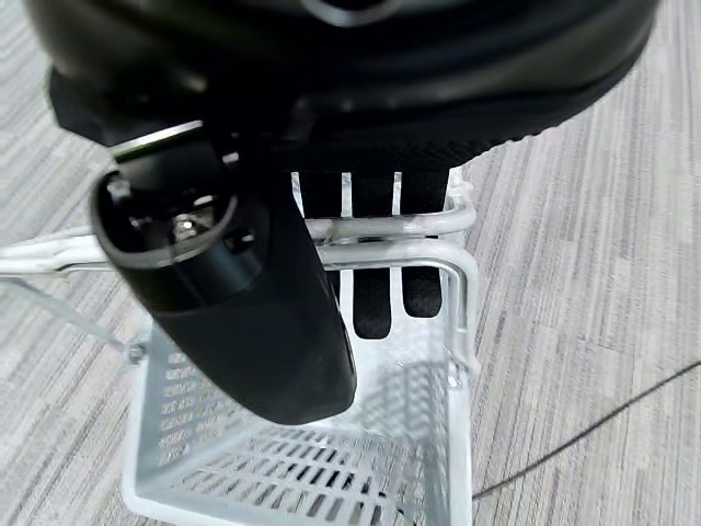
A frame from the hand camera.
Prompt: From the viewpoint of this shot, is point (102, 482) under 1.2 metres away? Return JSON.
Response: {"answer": true}

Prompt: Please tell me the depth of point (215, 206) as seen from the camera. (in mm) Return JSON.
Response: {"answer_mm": 57}

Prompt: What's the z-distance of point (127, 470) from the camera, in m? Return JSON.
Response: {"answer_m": 0.255}

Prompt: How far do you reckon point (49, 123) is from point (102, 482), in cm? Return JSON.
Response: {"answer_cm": 99.0}

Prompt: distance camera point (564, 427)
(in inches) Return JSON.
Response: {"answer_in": 22.6}

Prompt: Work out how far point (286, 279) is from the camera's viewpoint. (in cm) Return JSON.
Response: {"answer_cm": 6.2}

